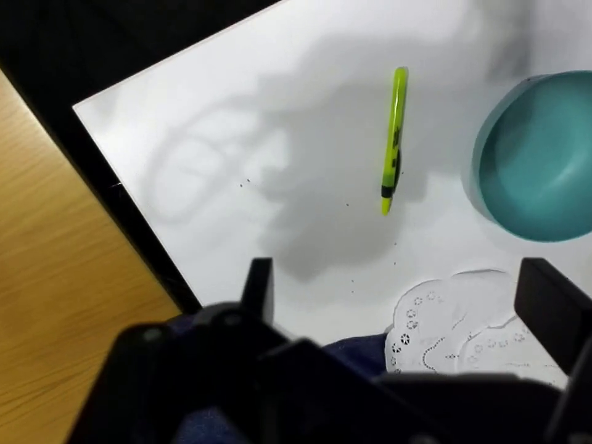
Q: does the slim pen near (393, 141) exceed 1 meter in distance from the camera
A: No.
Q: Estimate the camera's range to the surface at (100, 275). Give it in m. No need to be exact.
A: Approximately 0.53 meters.
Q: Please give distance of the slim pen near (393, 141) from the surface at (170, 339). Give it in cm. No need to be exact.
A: Approximately 40 centimeters.
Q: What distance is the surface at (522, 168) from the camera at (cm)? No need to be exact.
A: Approximately 50 centimeters.
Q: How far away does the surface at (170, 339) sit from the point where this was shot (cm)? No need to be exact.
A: Approximately 11 centimeters.
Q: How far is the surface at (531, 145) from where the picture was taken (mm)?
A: Approximately 487 millimeters.
